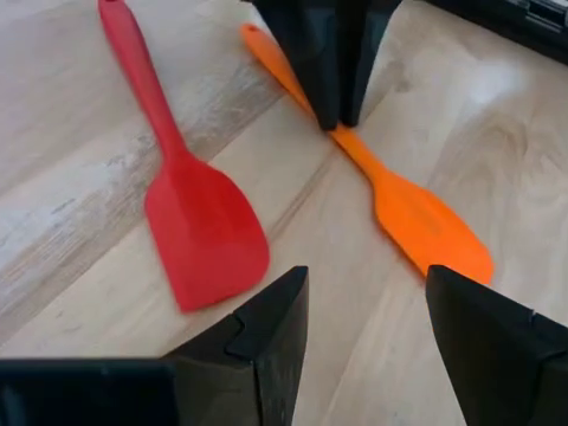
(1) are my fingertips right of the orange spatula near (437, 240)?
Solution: nope
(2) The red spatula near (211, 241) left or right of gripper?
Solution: left
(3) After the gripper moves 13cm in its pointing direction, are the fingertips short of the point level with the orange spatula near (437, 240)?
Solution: nope
